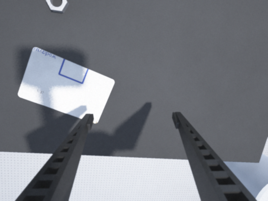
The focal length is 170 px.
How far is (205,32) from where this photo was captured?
0.19 m

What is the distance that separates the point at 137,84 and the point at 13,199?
1129 millimetres

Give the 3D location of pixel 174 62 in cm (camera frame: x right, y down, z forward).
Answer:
(4.6, -4.3, 19.4)

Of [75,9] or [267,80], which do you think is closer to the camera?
[75,9]

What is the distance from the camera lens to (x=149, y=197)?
1063 millimetres

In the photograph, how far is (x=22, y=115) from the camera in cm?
18.4

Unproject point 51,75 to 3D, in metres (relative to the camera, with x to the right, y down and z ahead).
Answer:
(-0.085, -0.025, 0.178)

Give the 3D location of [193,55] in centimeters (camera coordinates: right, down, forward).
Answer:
(6.7, -5.0, 19.6)

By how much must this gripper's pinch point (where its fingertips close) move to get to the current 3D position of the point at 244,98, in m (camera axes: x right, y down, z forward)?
(0.141, -0.016, 0.069)

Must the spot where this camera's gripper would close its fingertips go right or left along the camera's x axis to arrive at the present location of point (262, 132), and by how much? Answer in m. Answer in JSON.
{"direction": "right", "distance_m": 0.177}

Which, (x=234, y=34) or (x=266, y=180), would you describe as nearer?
(x=234, y=34)

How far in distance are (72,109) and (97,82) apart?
0.04m

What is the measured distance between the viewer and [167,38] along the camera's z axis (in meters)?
0.19

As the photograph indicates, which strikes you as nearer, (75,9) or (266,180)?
(75,9)

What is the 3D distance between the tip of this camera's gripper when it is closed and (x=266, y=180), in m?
0.23

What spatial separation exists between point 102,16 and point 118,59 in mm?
44

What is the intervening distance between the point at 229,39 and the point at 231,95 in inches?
2.66

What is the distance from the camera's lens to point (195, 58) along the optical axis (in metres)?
0.20

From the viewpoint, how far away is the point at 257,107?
0.739 ft

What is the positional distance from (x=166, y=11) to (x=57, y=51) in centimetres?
11.9

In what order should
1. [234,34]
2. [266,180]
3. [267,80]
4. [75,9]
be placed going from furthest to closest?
1. [266,180]
2. [267,80]
3. [234,34]
4. [75,9]

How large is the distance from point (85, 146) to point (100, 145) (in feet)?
0.06

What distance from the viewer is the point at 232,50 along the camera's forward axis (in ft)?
0.66

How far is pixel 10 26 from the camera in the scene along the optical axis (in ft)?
0.54

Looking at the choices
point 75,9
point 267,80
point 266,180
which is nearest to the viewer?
point 75,9

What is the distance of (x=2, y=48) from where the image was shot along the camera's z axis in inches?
6.55

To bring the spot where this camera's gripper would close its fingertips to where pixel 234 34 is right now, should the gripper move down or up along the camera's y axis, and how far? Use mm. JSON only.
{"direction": "up", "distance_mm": 88}
